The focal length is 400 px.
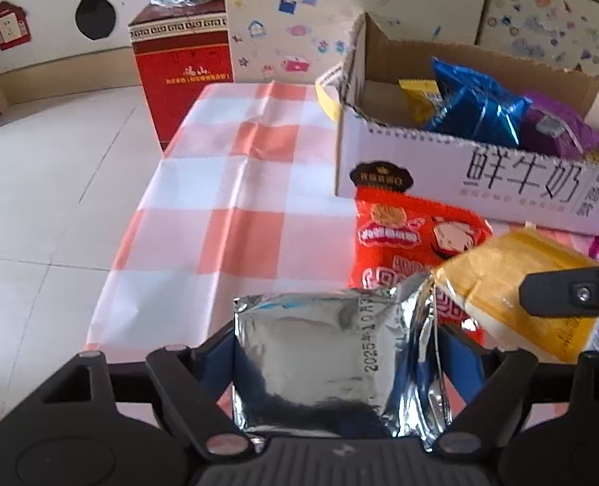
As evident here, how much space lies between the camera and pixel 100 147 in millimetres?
800

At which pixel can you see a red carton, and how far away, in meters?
[184, 69], 0.596 meters

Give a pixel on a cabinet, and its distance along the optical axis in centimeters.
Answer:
(402, 0), 32.8 centimeters

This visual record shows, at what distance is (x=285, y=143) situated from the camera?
0.33m

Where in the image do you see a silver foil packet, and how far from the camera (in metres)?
(327, 361), 0.119 metres

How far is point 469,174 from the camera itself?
23.7cm

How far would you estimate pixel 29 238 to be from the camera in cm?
64.9

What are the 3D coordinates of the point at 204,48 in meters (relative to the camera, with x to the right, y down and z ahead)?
(-0.159, -0.307, 0.568)

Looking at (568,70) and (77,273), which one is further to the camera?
(77,273)

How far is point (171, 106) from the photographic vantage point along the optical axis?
653 mm

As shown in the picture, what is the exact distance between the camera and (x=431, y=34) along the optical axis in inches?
13.81

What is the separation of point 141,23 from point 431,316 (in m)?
0.63

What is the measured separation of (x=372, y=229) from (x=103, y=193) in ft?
2.12

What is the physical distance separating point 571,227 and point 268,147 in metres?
0.25

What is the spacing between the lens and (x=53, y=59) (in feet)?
2.91

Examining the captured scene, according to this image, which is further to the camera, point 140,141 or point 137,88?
point 137,88

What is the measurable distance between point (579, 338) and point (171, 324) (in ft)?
0.71

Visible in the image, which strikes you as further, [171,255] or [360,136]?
[171,255]

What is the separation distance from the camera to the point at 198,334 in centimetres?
22.1

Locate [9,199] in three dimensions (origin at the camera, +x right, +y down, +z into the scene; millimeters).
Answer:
(-664, -91, 720)
